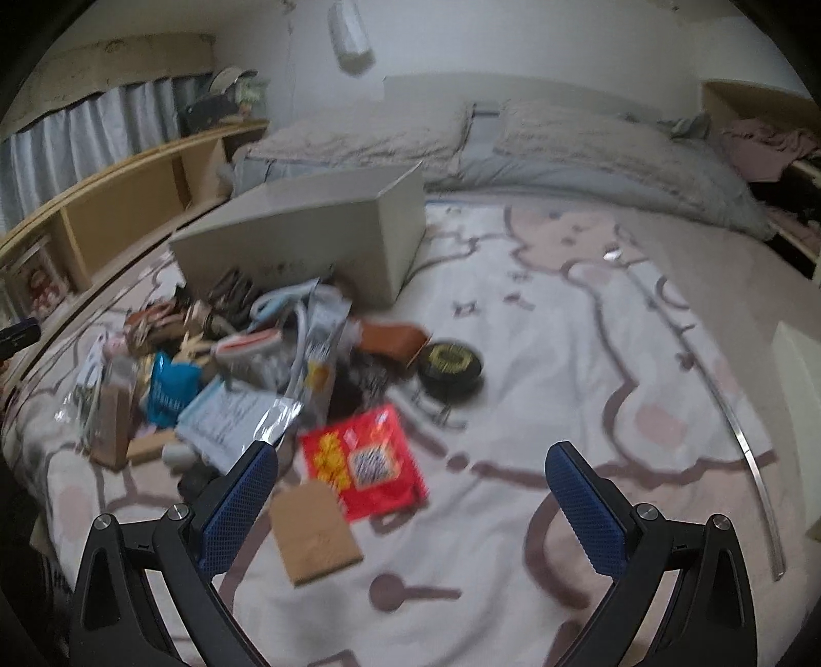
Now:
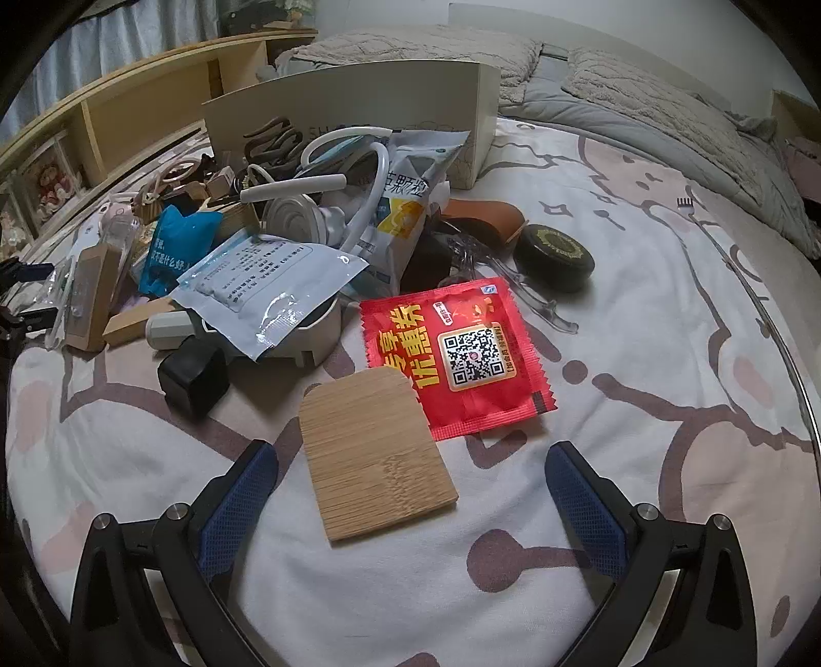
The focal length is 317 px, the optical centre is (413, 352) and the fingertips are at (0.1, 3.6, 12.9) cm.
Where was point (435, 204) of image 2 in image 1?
[349, 346]
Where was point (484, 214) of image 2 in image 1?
[391, 343]
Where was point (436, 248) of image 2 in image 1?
[351, 384]
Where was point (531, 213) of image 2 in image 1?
[440, 322]
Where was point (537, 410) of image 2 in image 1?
[414, 499]
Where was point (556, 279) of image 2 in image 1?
[450, 387]
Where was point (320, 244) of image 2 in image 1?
[271, 392]
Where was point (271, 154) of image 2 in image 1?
[229, 306]
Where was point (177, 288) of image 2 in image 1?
[178, 425]
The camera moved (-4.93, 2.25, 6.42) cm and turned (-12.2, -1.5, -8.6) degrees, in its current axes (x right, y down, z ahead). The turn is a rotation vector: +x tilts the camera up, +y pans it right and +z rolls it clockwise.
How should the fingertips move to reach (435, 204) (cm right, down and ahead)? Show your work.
In image 1: (349, 346)
Lens distortion: small
Without the rotation = (349, 346) rotated by (12.2, 1.5, 8.6) degrees = (363, 268)
Shift in x = 363 - 435 = -72 px
Pixels from centre = 363 - 413 = -50 px
Depth = (focal length * move right - pixels from centre * move ahead) / shift = (317 * (-4.93) - (-50) * 6.42) / (-72) = (-1562.81 - (-321)) / (-72) = -1241.81 / (-72) = 17.2 cm
Right of the camera ≈ 1.3 cm
Down from the camera ≈ -8.7 cm
Offset = (right, down, depth) - fingertips = (1.3, -8.7, 17.2) - (0.1, 3.6, 12.9) = (1.2, -12.3, 4.3) cm
Between the fingers? no
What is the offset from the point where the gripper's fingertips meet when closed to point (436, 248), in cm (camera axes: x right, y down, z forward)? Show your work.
In image 1: (351, 384)
Lens distortion: small
Without the rotation = (351, 384) rotated by (12.2, 1.5, 8.6) degrees = (360, 307)
Shift in x = 360 - 436 = -76 px
Pixels from centre = 360 - 413 = -53 px
Depth = (focal length * move right - pixels from centre * move ahead) / shift = (317 * (-4.93) - (-53) * 6.42) / (-76) = (-1562.81 - (-340.26)) / (-76) = -1222.55 / (-76) = 16.1 cm
Right of the camera ≈ 1.3 cm
Down from the camera ≈ -5.5 cm
Offset = (right, down, depth) - fingertips = (1.3, -5.5, 16.1) - (0.1, 3.6, 12.9) = (1.2, -9.1, 3.2) cm
Between the fingers? no
